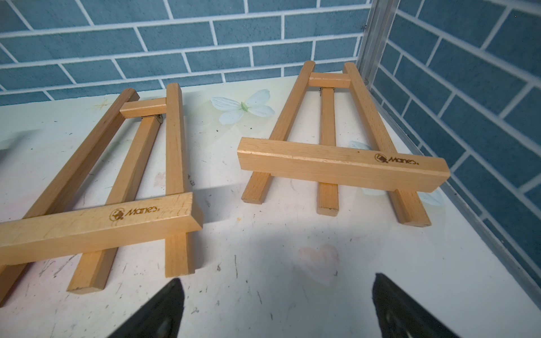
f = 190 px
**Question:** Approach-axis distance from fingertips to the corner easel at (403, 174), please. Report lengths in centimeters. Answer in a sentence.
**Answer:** The forward distance from the fingertips along the gripper's pointing direction to the corner easel at (403, 174) is 9.2 centimeters.

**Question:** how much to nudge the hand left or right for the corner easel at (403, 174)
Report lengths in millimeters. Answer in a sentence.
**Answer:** The lateral move that lines the hand up with the corner easel at (403, 174) is 116 millimeters right.

